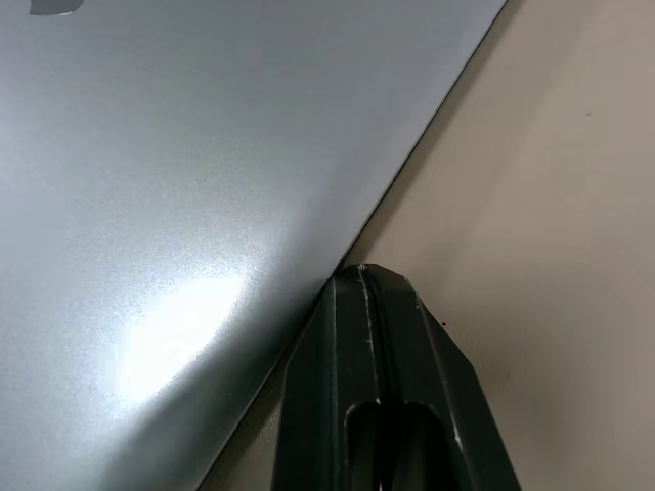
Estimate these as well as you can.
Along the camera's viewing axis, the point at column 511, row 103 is 0.115 meters out.
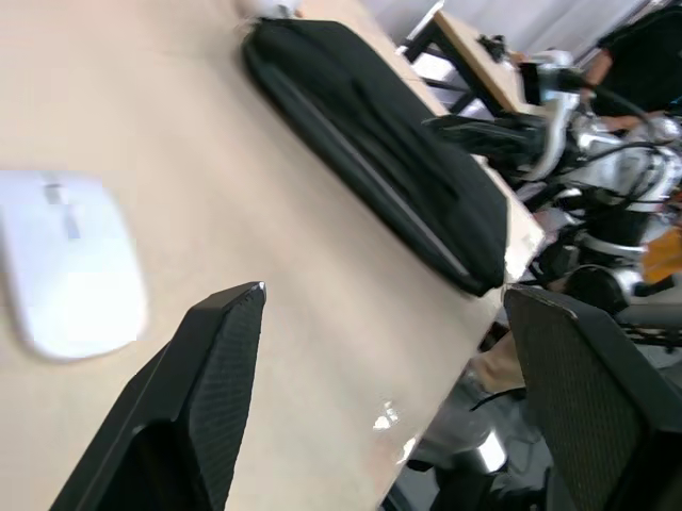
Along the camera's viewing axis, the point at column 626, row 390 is 0.061 meters out.
